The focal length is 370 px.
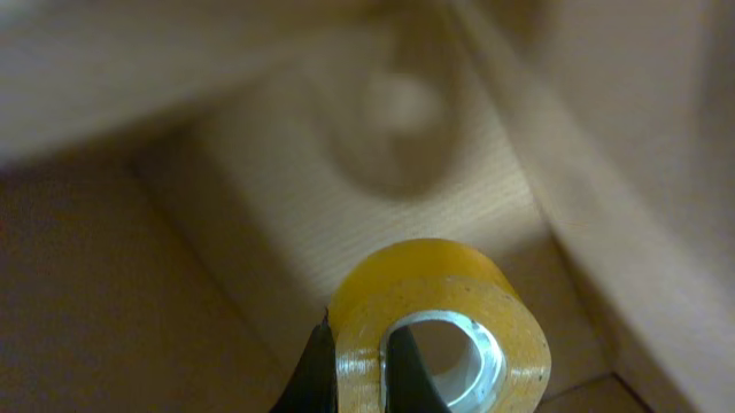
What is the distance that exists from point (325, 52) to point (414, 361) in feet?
0.341

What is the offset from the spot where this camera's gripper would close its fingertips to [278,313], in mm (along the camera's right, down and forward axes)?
(-36, 11, 63)

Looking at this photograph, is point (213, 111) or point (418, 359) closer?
point (418, 359)

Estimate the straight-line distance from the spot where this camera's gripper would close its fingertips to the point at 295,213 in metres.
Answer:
0.065

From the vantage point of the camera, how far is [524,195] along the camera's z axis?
142mm

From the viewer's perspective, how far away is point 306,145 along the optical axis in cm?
13.8

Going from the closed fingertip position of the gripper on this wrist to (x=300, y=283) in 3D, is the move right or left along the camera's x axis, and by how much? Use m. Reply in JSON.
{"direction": "left", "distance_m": 0.026}

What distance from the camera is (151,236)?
0.143 metres

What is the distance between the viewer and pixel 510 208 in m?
0.144

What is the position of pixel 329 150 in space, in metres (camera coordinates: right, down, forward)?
(-0.013, -0.020, 0.138)

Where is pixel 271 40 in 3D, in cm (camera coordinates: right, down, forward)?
(-3.2, -5.7, 12.8)

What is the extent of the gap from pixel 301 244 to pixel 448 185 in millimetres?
62

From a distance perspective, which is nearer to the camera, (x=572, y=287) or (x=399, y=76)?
(x=399, y=76)

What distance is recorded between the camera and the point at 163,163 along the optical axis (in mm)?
140

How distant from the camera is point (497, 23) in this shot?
0.125m

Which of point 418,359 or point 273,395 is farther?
point 273,395

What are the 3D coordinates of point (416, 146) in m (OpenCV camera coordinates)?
(0.019, -0.022, 0.138)

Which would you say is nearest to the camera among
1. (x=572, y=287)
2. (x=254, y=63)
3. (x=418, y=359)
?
(x=418, y=359)

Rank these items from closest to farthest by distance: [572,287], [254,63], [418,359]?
1. [418,359]
2. [254,63]
3. [572,287]

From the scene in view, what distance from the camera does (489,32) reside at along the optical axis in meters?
0.126

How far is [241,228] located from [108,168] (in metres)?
0.054

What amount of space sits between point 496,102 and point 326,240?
0.082 m

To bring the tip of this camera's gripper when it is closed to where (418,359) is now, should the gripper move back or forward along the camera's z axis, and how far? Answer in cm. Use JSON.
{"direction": "back", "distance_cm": 2.3}

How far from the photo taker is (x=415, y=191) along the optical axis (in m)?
0.143

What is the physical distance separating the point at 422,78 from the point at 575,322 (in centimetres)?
12.1

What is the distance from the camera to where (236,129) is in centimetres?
13.6

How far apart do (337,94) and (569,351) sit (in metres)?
0.146
